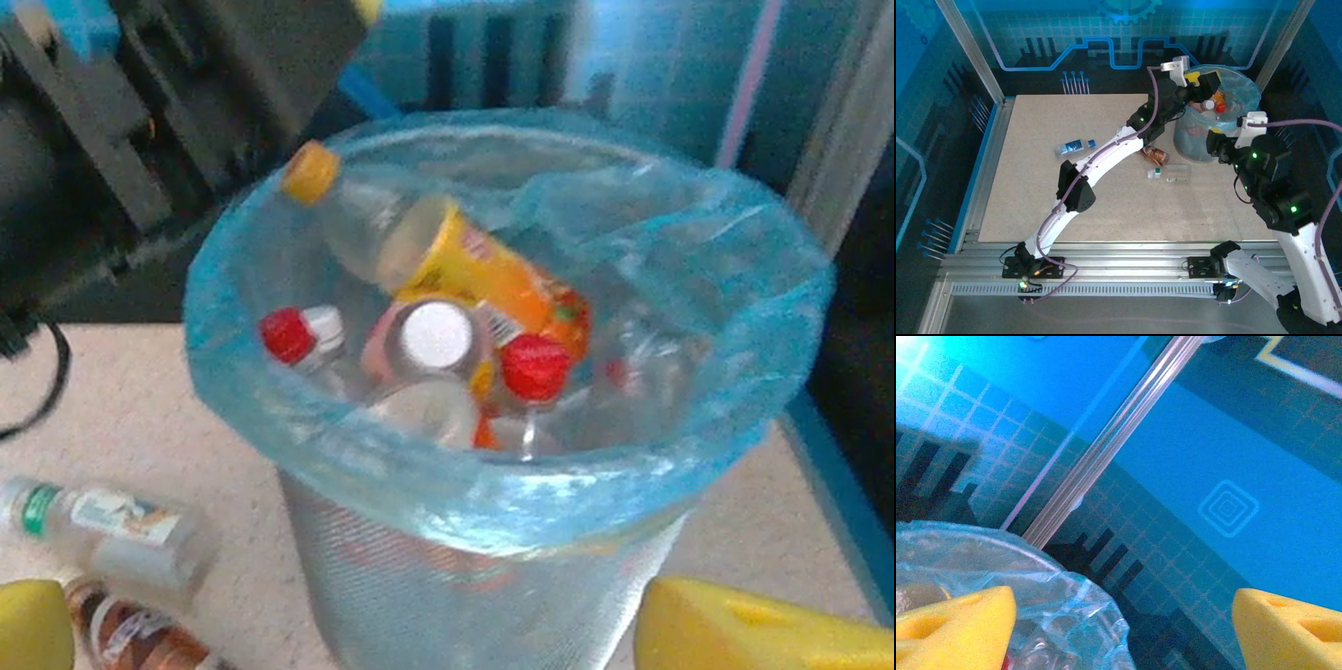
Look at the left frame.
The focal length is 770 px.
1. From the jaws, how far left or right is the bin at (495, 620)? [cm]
right: 6.9 centimetres
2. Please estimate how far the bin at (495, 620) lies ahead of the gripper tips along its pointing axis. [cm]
around 19.0 centimetres
